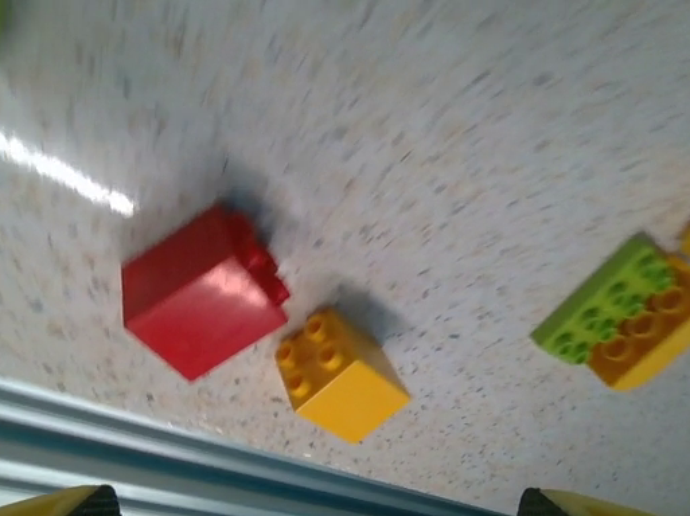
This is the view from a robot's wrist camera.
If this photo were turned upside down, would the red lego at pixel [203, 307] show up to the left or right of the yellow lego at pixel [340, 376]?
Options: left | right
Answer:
right
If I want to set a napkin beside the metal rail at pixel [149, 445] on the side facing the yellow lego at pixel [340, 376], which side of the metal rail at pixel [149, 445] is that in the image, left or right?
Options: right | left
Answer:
right
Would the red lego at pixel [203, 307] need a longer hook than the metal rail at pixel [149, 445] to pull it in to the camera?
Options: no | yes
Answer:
no
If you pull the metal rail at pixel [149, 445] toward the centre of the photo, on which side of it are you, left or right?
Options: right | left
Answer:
right
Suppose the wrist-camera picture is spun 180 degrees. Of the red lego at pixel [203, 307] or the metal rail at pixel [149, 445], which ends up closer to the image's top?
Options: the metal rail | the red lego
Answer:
the metal rail
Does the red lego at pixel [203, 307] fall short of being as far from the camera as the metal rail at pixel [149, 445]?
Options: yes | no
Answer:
yes
